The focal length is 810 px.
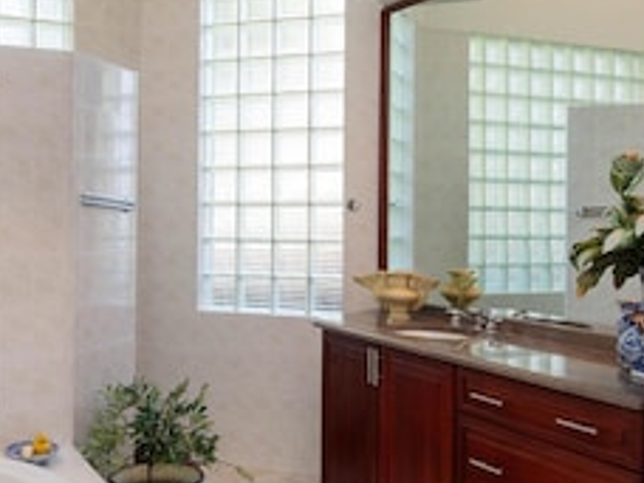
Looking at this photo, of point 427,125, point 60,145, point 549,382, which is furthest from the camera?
point 427,125

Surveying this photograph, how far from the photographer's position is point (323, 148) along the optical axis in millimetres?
4233

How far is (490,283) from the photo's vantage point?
350 cm

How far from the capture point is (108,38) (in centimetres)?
438

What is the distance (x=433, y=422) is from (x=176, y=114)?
227cm

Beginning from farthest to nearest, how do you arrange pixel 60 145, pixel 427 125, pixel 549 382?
pixel 427 125
pixel 60 145
pixel 549 382

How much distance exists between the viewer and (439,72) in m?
3.74

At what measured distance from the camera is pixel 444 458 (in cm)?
299

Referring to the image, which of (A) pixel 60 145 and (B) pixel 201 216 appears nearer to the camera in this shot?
(A) pixel 60 145

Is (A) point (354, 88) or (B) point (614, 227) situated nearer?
(B) point (614, 227)

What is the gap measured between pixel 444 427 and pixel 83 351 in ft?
4.73

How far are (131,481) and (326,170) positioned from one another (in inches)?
71.8

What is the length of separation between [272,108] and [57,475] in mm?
2297

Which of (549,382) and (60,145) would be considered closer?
(549,382)

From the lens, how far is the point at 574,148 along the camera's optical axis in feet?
10.2

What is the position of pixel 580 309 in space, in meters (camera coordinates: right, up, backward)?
(0.91, -0.24, -3.12)

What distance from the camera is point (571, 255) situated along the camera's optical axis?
311cm

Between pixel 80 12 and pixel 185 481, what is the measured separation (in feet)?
8.35

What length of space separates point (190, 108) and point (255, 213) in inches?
26.9

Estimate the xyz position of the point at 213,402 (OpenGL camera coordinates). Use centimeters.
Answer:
(-61, -87, -437)

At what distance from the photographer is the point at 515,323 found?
3.36m

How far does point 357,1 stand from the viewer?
4122 millimetres

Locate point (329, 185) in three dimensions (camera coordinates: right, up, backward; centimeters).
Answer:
(1, 30, -423)
